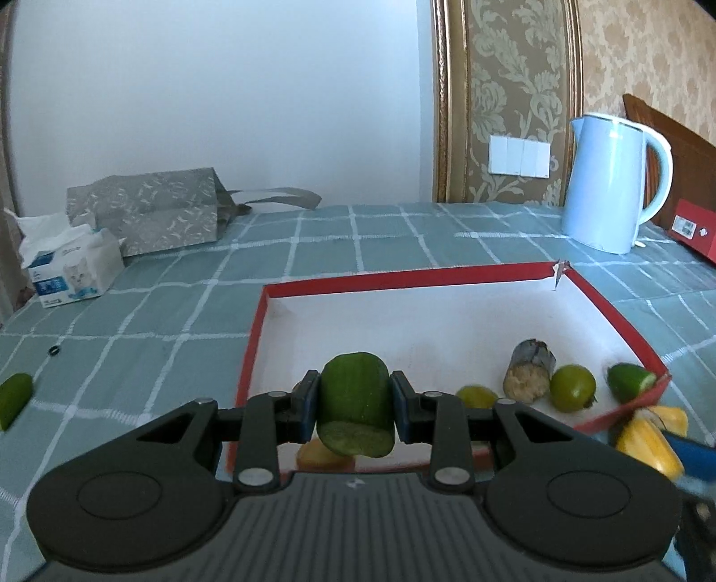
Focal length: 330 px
(1) Distance of point (226,137) from camera < 30 centimeters?
A. Yes
B. No
Solution: B.
(2) How far is point (411,262) from me, looking through this camera?
A. 41 centimeters
B. 71 centimeters
Solution: A.
(3) Give me the direct distance from point (411,262) to point (578,193).
A. 8 centimeters
B. 34 centimeters
C. 17 centimeters
Solution: B.
